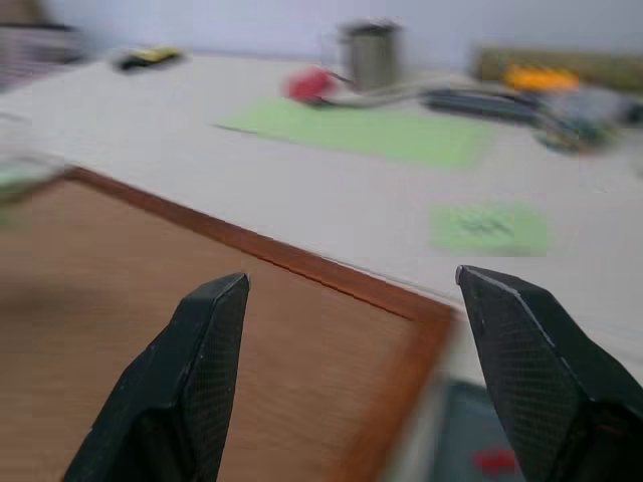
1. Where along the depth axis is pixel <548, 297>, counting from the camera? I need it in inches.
Measured from the camera, pixel <548, 297> is 2.9 in away.
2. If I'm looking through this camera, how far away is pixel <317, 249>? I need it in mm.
Along the camera's viewing axis, pixel <317, 249> is 272 mm out.
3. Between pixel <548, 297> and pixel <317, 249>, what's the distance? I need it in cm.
The direct distance between pixel <548, 297> and pixel <317, 249> works out to 20.2 cm.
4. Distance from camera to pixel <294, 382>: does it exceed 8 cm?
yep
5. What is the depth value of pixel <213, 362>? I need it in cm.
Looking through the camera, pixel <213, 362> is about 7.2 cm away.
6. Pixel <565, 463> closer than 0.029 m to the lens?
nope
